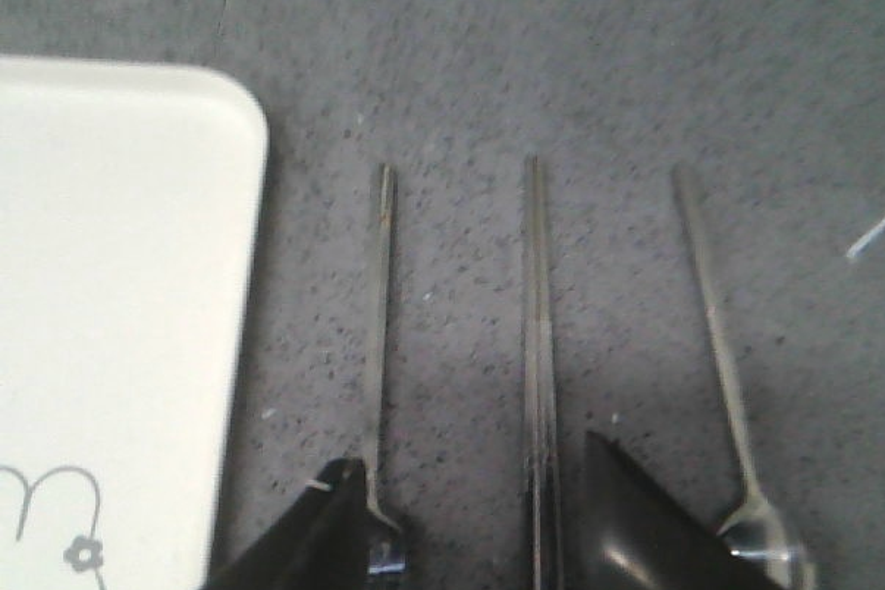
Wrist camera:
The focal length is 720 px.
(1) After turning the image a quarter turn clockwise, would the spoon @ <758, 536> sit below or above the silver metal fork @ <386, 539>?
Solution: Below.
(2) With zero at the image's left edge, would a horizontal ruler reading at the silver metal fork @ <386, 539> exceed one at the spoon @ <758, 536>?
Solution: No.
